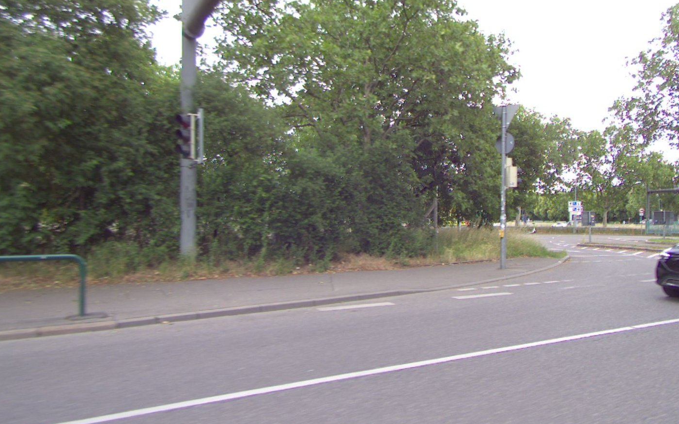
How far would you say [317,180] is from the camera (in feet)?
38.3

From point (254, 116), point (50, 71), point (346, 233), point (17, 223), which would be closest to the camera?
point (50, 71)

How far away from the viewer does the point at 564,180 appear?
59538 mm

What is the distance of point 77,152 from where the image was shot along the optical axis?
34.3ft

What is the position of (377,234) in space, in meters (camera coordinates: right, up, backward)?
(1.11, -0.62, -13.86)

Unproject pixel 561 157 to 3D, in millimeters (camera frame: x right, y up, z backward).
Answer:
(27110, 6446, -57154)

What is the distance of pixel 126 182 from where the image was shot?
10.8 metres

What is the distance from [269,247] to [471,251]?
287 inches

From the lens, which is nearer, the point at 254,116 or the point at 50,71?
the point at 50,71

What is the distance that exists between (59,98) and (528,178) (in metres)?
20.8

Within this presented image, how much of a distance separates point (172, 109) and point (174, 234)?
9.52 feet

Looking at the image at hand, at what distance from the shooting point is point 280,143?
11502mm

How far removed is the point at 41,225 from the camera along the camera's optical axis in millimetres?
11674

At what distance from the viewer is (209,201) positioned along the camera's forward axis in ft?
38.8

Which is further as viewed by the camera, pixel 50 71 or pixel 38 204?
pixel 38 204

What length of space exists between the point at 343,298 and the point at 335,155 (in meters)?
5.18

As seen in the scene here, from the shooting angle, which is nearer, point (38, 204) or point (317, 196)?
point (38, 204)

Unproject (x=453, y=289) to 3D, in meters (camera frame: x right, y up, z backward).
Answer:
(2.40, -1.57, -9.94)

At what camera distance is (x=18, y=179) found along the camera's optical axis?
9489 mm

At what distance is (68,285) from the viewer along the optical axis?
9079 millimetres

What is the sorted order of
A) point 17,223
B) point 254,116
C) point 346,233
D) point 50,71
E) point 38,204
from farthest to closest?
point 346,233
point 254,116
point 38,204
point 17,223
point 50,71

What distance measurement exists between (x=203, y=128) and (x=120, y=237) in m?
3.39

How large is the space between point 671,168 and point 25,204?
69.7 m
